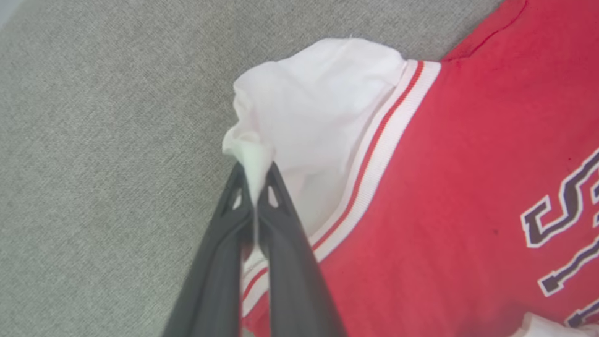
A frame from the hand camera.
At what distance from the camera does the spot at (41, 221) appear? Reply in plain English. -> That's 17 centimetres.
Report the point-to-point distance between the spot at (593, 117) and the spot at (310, 179). Reply in plain English. -> 16 centimetres
What's the distance to the spot at (310, 179) from the camera position? Reply in plain English. -> Looks like 16 centimetres.
For this image, is the spot at (593, 117) less than 30 centimetres away from the camera? -> yes
What's the depth to the spot at (165, 135)? Reply in plain English. -> The depth is 17 centimetres.
In this image, is the spot at (578, 140) over 30 centimetres away from the camera? -> no
